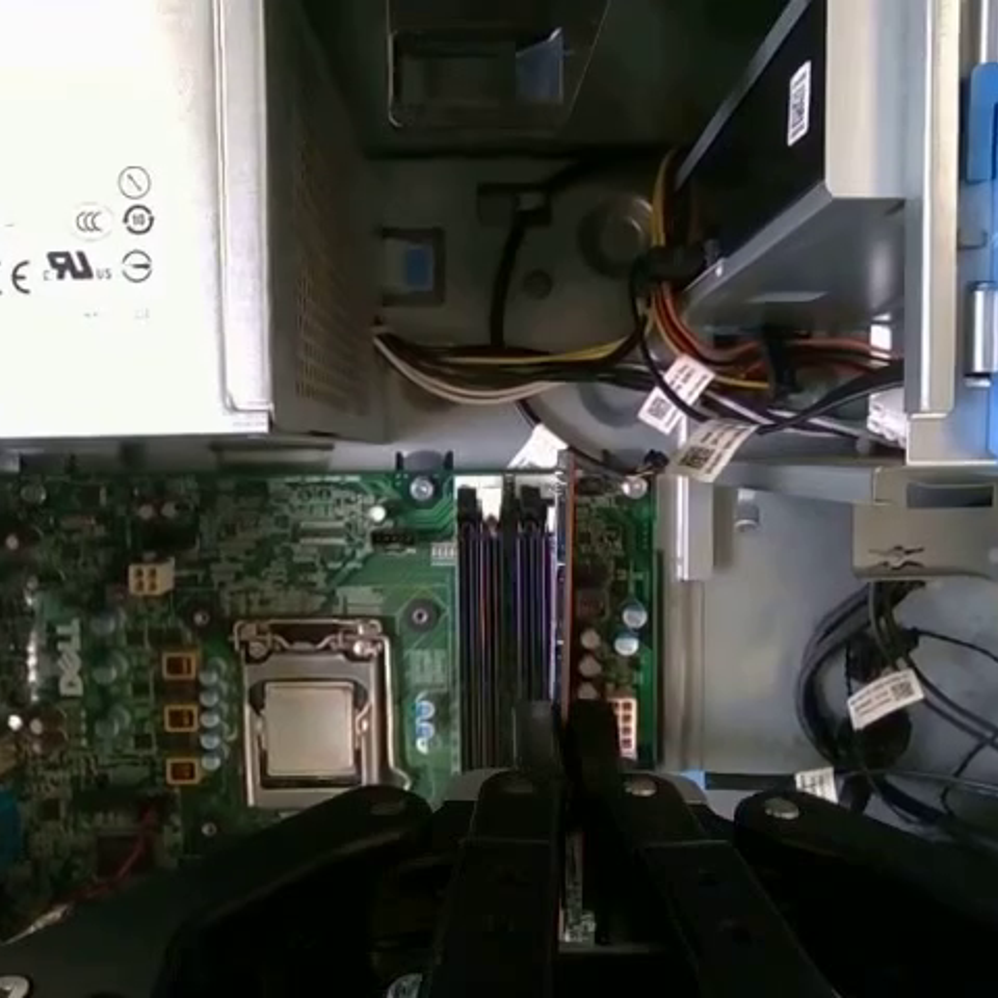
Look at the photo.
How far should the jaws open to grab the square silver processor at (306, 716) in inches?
1.2 inches
